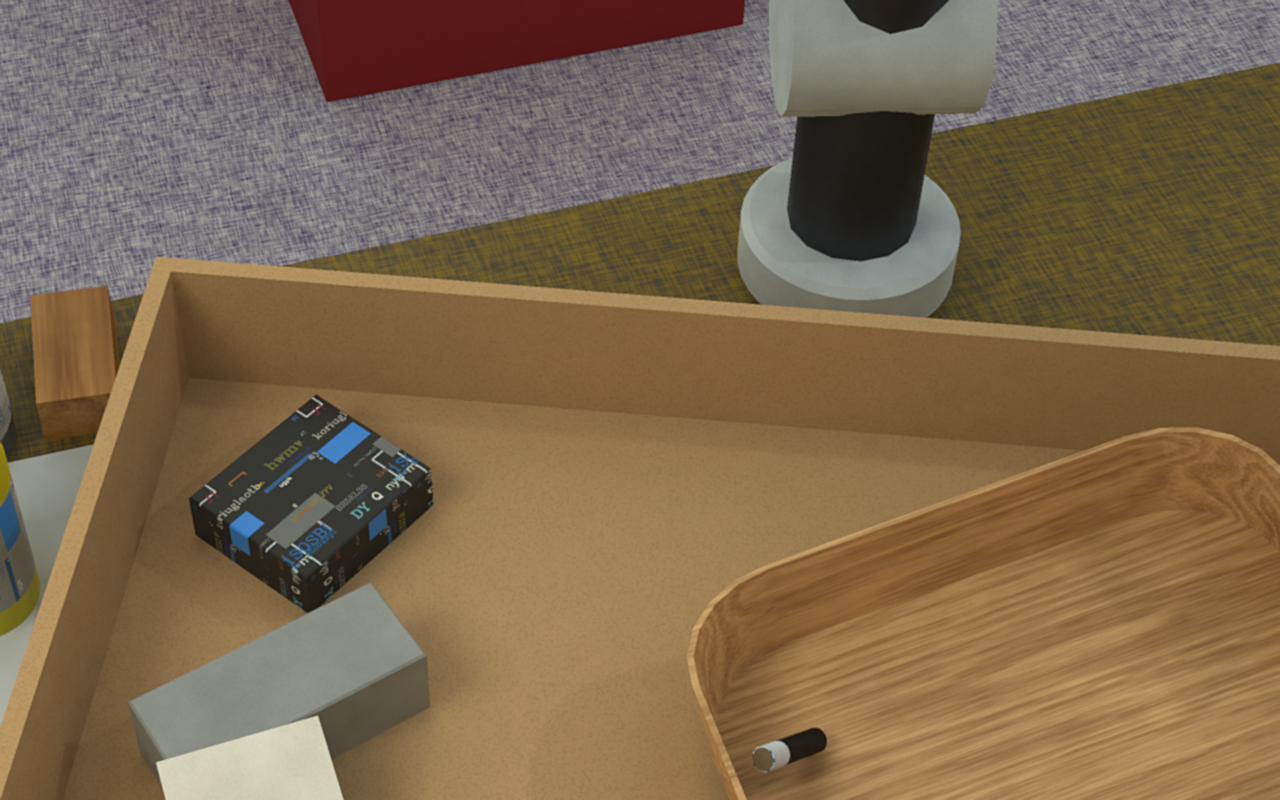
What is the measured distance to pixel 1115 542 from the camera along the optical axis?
956 millimetres

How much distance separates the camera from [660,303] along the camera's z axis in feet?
3.302

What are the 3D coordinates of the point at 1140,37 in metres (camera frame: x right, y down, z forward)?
(0.540, -0.391, 2.362)

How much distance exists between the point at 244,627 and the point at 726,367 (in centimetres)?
25.2

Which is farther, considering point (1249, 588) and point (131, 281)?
point (131, 281)

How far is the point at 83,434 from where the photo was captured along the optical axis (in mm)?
1040

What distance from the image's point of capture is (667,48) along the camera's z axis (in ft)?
7.618

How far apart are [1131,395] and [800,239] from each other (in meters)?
0.185

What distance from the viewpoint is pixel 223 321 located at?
3.386ft

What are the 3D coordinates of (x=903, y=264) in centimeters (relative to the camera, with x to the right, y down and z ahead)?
(13.1, -6.7, 108.8)

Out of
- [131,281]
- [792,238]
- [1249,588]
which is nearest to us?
[1249,588]

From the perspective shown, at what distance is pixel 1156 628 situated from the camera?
918 mm

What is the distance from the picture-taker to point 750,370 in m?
1.028

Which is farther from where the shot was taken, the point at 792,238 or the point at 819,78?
the point at 792,238

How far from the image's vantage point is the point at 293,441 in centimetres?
100.1

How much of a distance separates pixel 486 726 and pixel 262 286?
23.4cm
